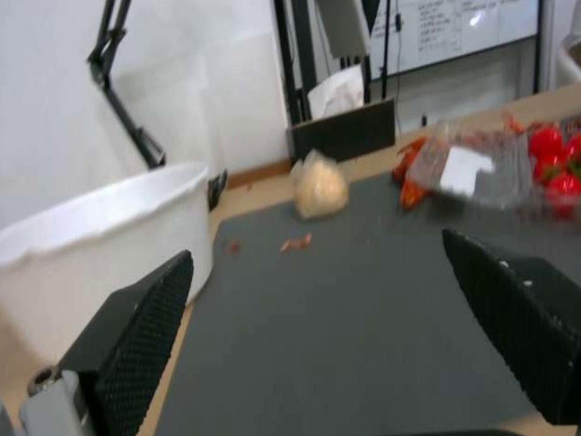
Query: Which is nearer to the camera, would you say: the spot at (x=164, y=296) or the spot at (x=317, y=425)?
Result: the spot at (x=164, y=296)
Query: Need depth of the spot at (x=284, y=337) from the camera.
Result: 225 millimeters
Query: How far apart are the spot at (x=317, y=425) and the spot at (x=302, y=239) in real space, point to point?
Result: 211 millimeters
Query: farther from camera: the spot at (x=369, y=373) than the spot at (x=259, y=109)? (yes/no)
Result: no
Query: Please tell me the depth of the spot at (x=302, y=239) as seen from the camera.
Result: 361 millimeters
